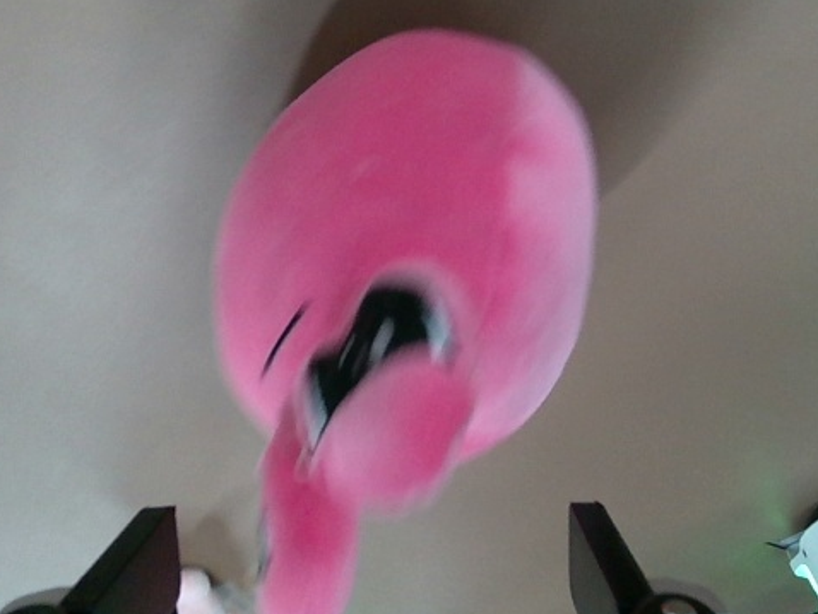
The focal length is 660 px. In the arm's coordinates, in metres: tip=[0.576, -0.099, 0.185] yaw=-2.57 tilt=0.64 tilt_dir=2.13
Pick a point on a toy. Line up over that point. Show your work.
Toy: at (414, 271)
Where the gripper would land: (374, 506)
Error right in the picture ≈ 0.010 m
Error up in the picture ≈ 0.030 m
Picture right, in the arm's axes = (cos(yaw), sin(yaw)) = (cos(-2.57), sin(-2.57)) = (-0.841, -0.541)
Picture up, in the arm's axes = (-sin(yaw), cos(yaw)) = (0.541, -0.841)
Move = error right * picture right + error up * picture up = 0.010 * (-0.841, -0.541) + 0.030 * (0.541, -0.841) = (0.008, -0.031) m
New position = tip + move = (0.576, -0.099) + (0.008, -0.031) = (0.584, -0.130) m
Length of the move = sqrt(0.008^2 + (-0.031)^2) = 0.032 m
Lined up before the move (within 0.02 m)? 0.032 >= 0.02, so no
